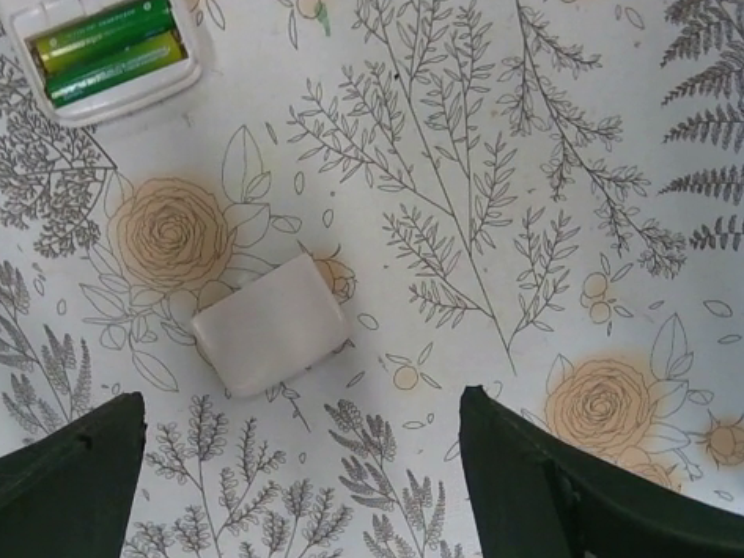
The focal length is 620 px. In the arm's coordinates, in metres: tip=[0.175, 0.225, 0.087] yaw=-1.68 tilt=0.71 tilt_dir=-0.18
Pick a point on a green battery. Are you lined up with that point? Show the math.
Green battery: at (161, 51)
Where the gripper would land, going straight down: (292, 347)
Offset right in the image ≈ -0.041 m
Offset up in the image ≈ 0.095 m
Image right, in the arm's axes = (cos(yaw), sin(yaw)) = (cos(-1.68), sin(-1.68)) = (-0.109, -0.994)
Image up, in the arm's axes = (-sin(yaw), cos(yaw)) = (0.994, -0.109)
Move = offset right × image right + offset up × image up = -0.041 × (-0.109, -0.994) + 0.095 × (0.994, -0.109) = (0.099, 0.030) m
New position = tip + move = (0.175, 0.225) + (0.099, 0.030) = (0.274, 0.255) m
Length of the move = √(0.099² + 0.030²) = 0.103 m
Lined up (within 0.02 m)? 0.103 ≥ 0.02, so no
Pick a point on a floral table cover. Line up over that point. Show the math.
Floral table cover: at (511, 139)
Where the gripper would land, going straight down: (292, 347)
Offset right in the image ≈ 0.076 m
Offset up in the image ≈ 0.073 m
Image right, in the arm's axes = (cos(yaw), sin(yaw)) = (cos(-1.68), sin(-1.68)) = (-0.109, -0.994)
Image up, in the arm's axes = (-sin(yaw), cos(yaw)) = (0.994, -0.109)
Move = offset right × image right + offset up × image up = 0.076 × (-0.109, -0.994) + 0.073 × (0.994, -0.109) = (0.064, -0.084) m
New position = tip + move = (0.175, 0.225) + (0.064, -0.084) = (0.239, 0.141) m
Length of the move = √(0.064² + (-0.084)²) = 0.106 m
Already lined up (within 0.02 m)? 0.106 ≥ 0.02, so no
